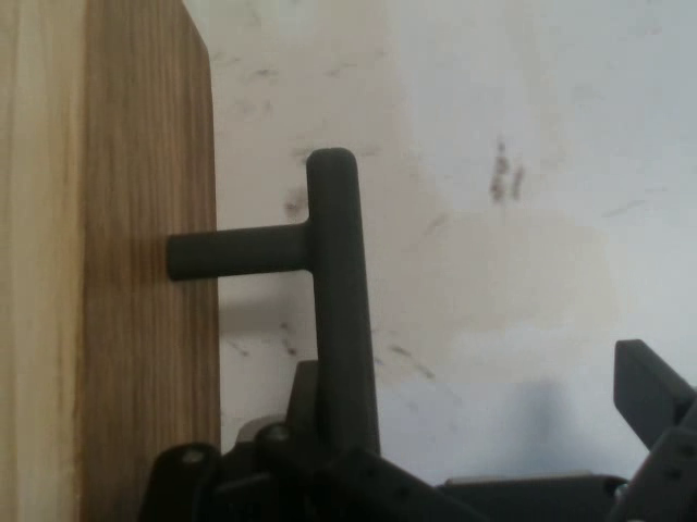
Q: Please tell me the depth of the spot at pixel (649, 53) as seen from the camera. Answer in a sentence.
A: The depth is 26.1 centimeters.
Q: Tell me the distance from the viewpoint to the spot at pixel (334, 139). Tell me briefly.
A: 26.3 centimeters.
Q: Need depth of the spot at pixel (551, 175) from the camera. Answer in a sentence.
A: That's 25.3 centimeters.
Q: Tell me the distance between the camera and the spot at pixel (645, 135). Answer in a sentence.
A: The spot at pixel (645, 135) sits about 25.4 centimeters away.
